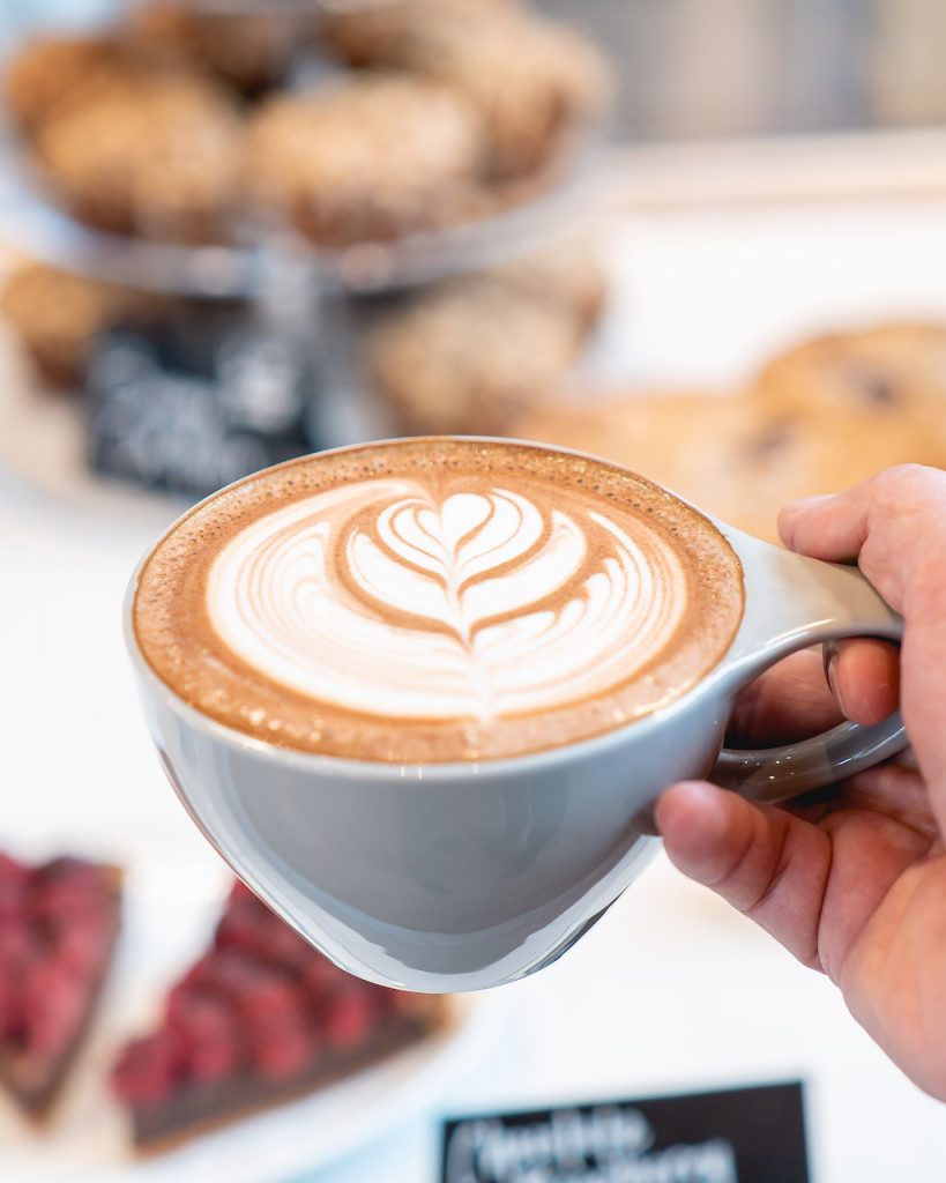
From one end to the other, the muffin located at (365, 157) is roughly 7.6 centimetres.
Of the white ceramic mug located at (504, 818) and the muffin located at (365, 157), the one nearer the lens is the white ceramic mug.
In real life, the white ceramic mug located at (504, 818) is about 11.9 centimetres long.
